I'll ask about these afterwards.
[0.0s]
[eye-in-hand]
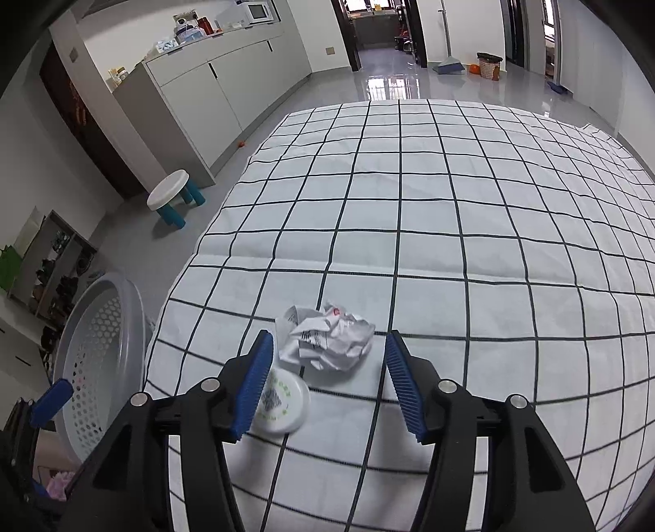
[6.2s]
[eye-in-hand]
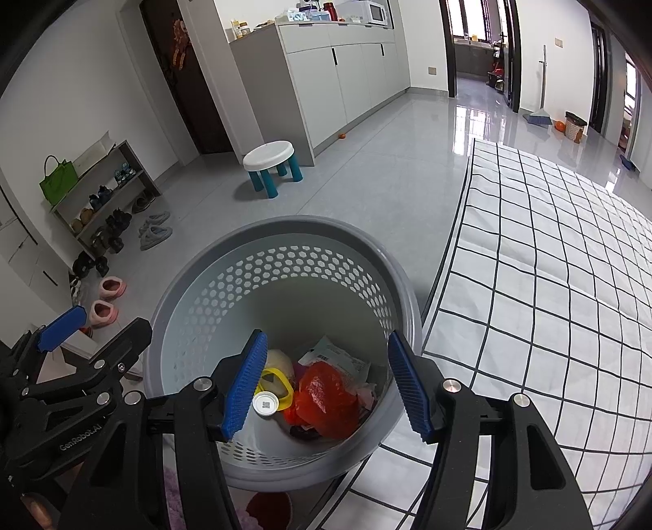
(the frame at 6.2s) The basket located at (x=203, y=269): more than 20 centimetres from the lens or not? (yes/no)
Yes.

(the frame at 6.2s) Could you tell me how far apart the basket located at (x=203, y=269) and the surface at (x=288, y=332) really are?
18.3 centimetres.

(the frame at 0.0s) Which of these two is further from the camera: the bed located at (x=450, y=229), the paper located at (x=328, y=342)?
The bed.

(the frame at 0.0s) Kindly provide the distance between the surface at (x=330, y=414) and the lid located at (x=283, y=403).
2.7 centimetres.

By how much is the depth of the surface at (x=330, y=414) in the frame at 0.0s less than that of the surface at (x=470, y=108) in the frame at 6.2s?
159.2 centimetres.

